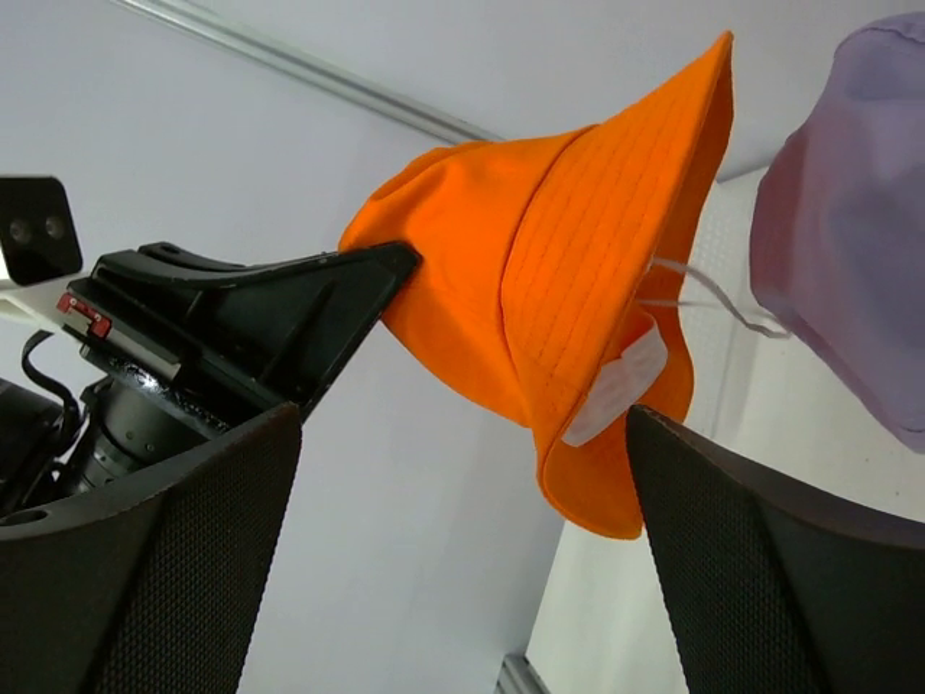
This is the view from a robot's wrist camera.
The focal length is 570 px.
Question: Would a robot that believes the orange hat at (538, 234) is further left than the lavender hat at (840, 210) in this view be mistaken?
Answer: no

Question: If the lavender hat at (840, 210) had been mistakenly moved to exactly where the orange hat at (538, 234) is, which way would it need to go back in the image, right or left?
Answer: right

